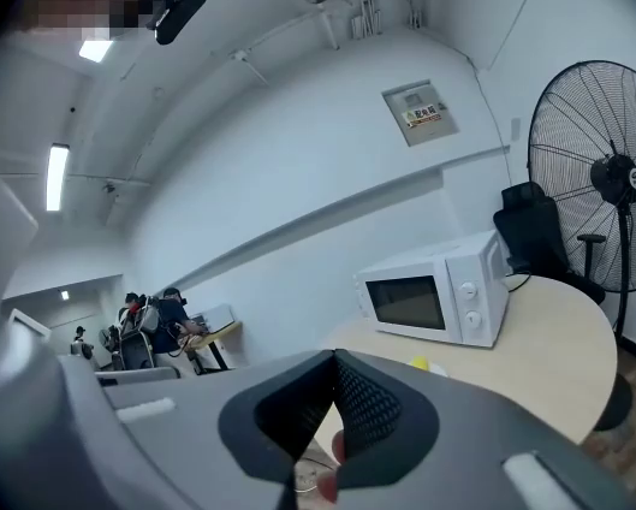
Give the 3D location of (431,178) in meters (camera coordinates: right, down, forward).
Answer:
(0.892, -0.627, 1.236)

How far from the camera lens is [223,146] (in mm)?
1690

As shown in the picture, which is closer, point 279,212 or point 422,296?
point 422,296

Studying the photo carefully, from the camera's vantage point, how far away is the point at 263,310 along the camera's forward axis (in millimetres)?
1892

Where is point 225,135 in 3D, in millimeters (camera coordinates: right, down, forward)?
(-1009, -1275, 1670)

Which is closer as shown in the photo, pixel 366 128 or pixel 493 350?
pixel 493 350

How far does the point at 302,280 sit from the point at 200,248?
50.10 inches

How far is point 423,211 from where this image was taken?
1283 mm

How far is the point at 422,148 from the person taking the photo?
111.3 centimetres

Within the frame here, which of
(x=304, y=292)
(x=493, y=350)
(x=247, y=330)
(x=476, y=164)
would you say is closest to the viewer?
(x=493, y=350)

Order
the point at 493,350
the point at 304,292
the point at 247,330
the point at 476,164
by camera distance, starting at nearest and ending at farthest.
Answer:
the point at 493,350, the point at 476,164, the point at 304,292, the point at 247,330

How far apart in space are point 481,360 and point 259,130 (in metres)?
2.133

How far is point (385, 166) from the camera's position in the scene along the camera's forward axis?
122.0 cm

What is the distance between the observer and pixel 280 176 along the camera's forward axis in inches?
59.23

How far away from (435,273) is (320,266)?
1.258m

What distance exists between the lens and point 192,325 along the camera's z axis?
4.844ft

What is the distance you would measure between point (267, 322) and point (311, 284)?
72.5cm

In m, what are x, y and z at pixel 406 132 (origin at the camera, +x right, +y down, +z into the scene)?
(0.661, -0.952, 1.152)

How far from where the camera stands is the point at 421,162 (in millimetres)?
1129

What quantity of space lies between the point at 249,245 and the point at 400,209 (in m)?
1.498

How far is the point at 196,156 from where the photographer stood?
1.830 meters

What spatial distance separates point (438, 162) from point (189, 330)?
7.976ft

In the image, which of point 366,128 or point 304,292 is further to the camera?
point 304,292
